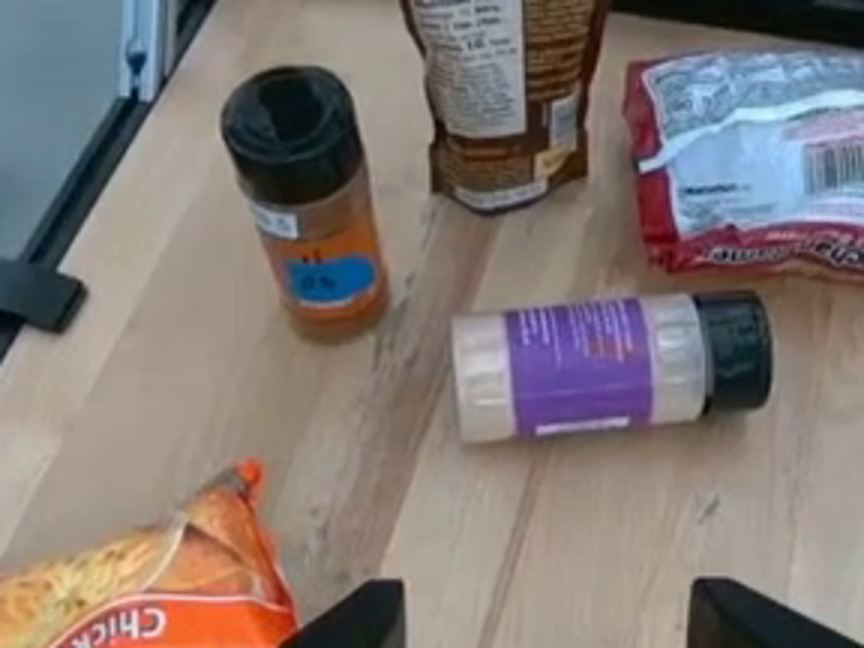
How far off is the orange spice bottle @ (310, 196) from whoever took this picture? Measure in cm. 32.5cm
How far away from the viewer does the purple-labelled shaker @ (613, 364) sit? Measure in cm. 33.8cm
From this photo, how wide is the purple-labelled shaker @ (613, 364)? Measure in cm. 4.6cm
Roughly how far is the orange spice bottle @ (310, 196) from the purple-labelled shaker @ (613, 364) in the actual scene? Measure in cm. 11.8cm
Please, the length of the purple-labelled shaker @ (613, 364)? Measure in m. 0.113m
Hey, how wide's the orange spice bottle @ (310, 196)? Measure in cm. 4.0cm
